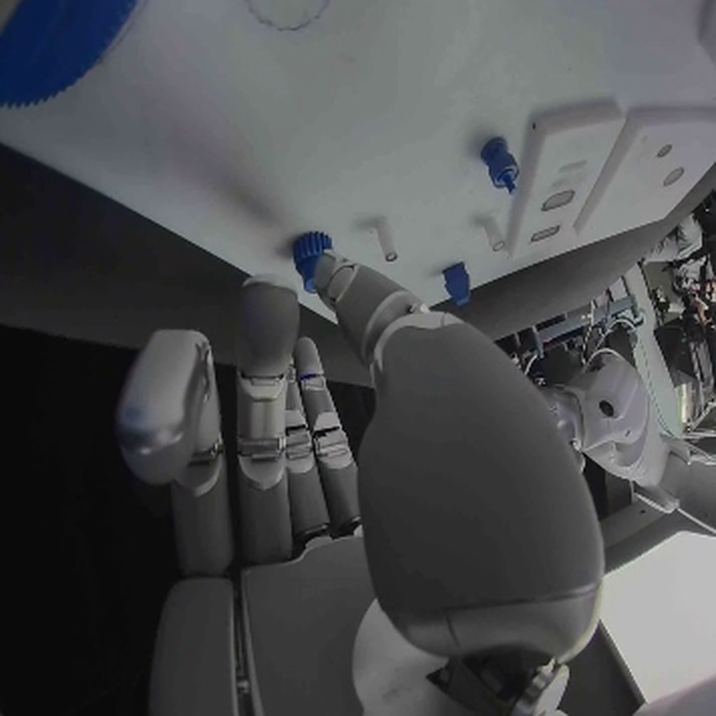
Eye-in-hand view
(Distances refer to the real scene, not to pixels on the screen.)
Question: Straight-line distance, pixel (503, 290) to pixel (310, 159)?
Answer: Roughly 0.281 m

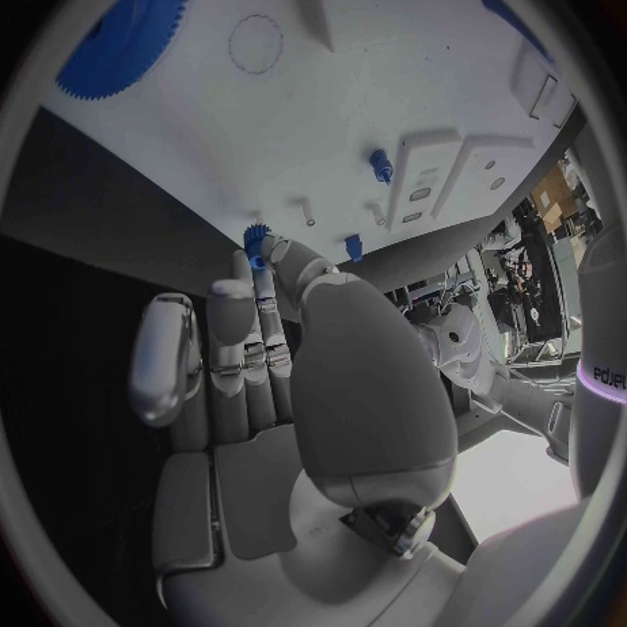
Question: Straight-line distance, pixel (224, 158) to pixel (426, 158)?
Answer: Roughly 0.146 m

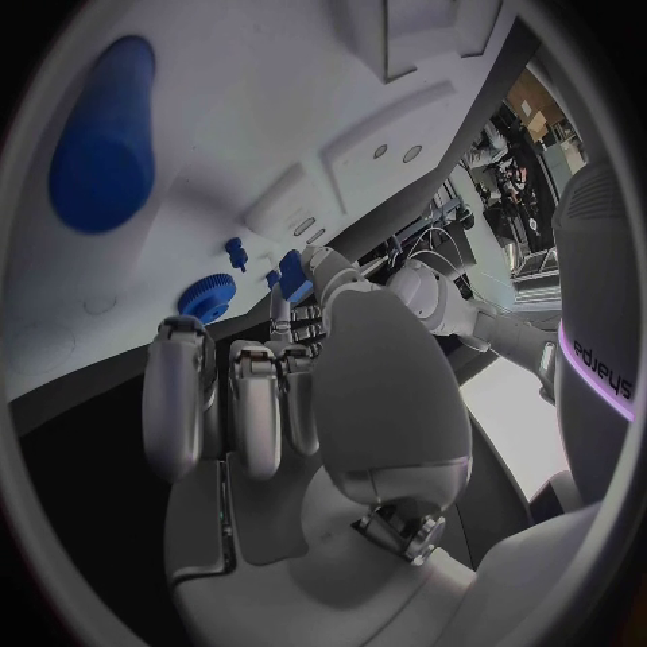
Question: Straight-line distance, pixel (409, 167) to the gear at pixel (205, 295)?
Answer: Roughly 0.234 m

